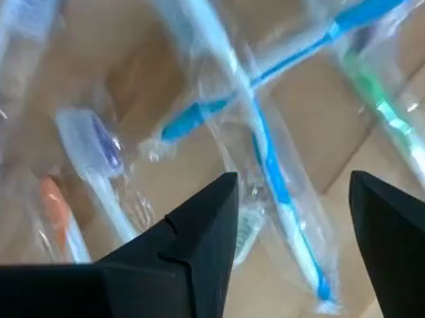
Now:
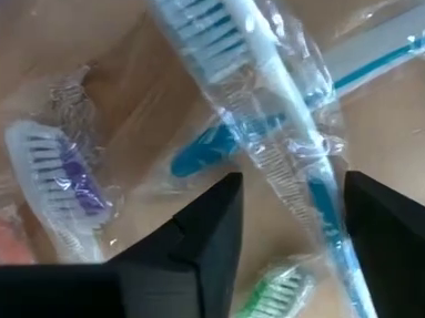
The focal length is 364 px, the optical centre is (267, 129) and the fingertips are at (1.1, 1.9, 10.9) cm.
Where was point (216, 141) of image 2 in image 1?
[193, 115]
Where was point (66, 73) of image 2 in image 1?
[95, 76]
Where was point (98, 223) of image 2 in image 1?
[116, 174]
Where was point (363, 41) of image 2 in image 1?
[280, 48]
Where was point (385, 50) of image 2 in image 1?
[294, 52]
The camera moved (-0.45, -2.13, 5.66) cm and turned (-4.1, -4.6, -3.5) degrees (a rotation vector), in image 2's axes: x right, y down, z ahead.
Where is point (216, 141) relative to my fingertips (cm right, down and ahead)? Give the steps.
In image 1: (193, 115)
Lens distortion: small
Corrected for the turn = (193, 115) rotated by (4.1, 4.6, 3.5) degrees = (224, 86)
Parallax in y = 86 - 141 = -55 px
Pixels from centre = 86 - 129 = -43 px
Depth = (focal length * move down - pixels from centre * move ahead) / parallax = (364 * (-2.13) - (-43) * 5.66) / (-55) = (-775.32 - (-243.38)) / (-55) = -531.94 / (-55) = 9.7 cm
Right of the camera = (x - centre x) * depth / focal length = (216 - 267) * 9.7 / 364 = -1.4 cm
Down from the camera = (y - centre y) * depth / focal length = (141 - 129) * 9.7 / 364 = 0.3 cm
Offset = (right, down, depth) - fingertips = (-1.4, 0.3, 9.7) - (1.1, 1.9, 10.9) = (-2.5, -1.6, -1.2) cm
Would the fingertips close on that exact spot? no
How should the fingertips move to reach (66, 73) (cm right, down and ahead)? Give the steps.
In image 1: (95, 76)
Lens distortion: small
Corrected for the turn = (95, 76) rotated by (4.1, 4.6, 3.5) degrees = (132, 42)
Parallax in x = 132 - 66 = 66 px
Pixels from centre = 132 - 267 = -135 px
Depth = (focal length * move right - pixels from centre * move ahead) / parallax = (364 * (-0.45) - (-135) * 5.66) / 66 = (-163.8 - (-764.1)) / 66 = 600.3 / 66 = 9.1 cm
Right of the camera = (x - centre x) * depth / focal length = (66 - 267) * 9.1 / 364 = -5.0 cm
Down from the camera = (y - centre y) * depth / focal length = (73 - 129) * 9.1 / 364 = -1.4 cm
Offset = (right, down, depth) - fingertips = (-5.0, -1.4, 9.1) - (1.1, 1.9, 10.9) = (-6.1, -3.3, -1.8) cm
Would the fingertips close on that exact spot? no
